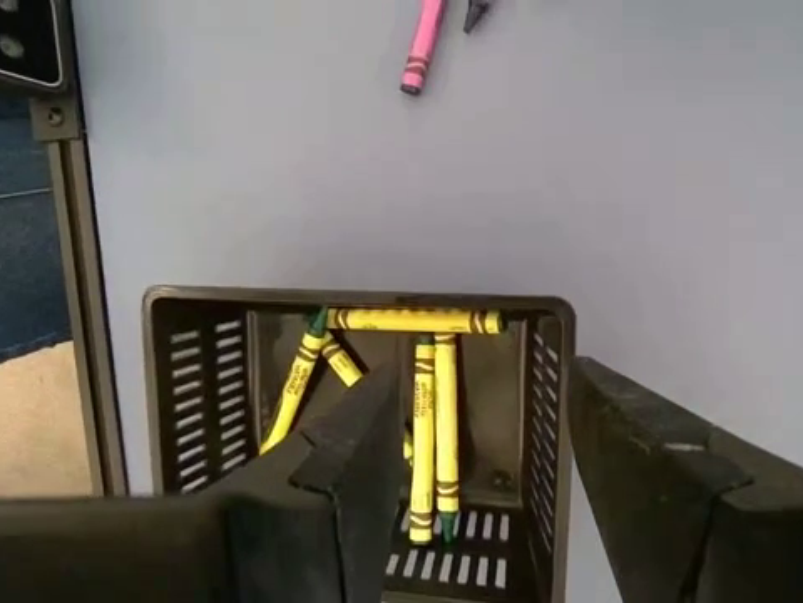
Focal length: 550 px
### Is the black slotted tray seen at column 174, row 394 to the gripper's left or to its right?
left

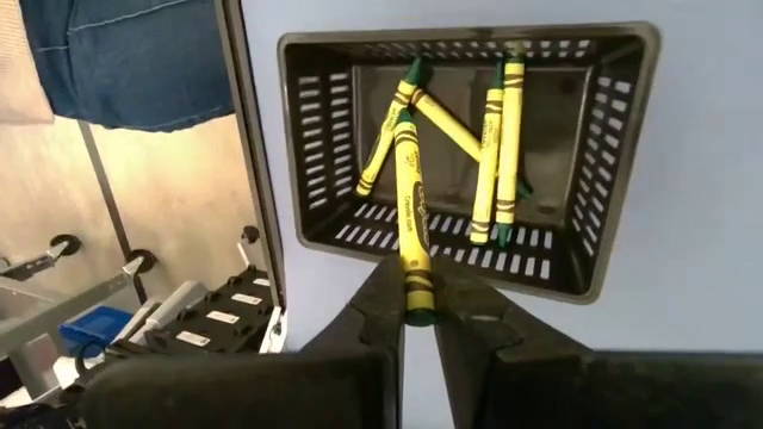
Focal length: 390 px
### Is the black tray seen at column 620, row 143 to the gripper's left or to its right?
right

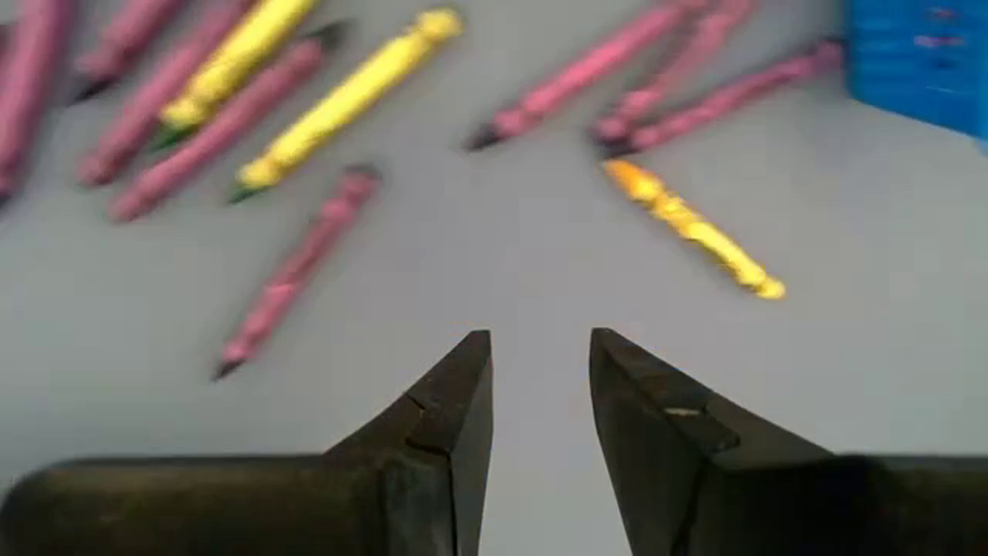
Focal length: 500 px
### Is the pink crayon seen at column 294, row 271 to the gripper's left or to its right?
left

